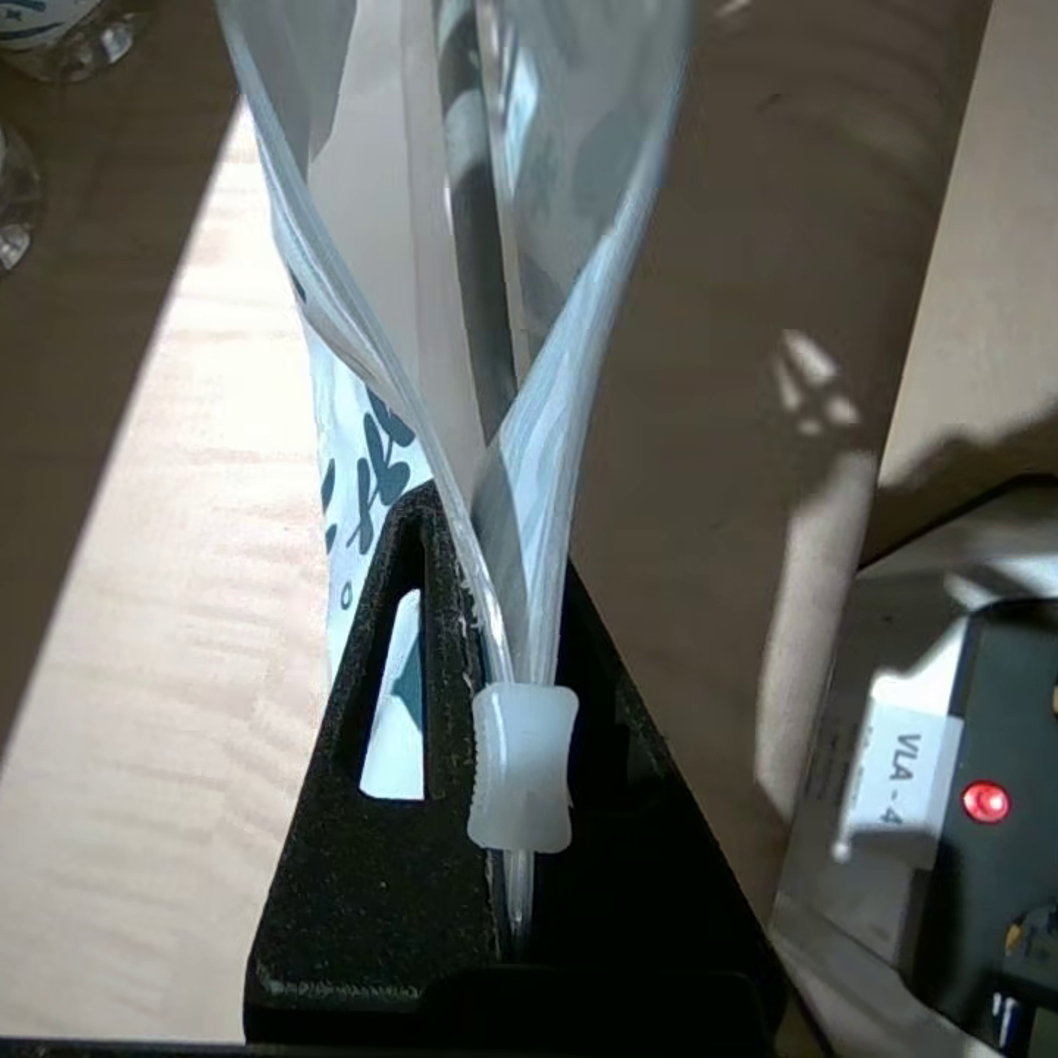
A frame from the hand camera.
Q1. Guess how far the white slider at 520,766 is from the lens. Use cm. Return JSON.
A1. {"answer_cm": 7.6}

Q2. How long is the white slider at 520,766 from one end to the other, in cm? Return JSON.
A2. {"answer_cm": 1.4}

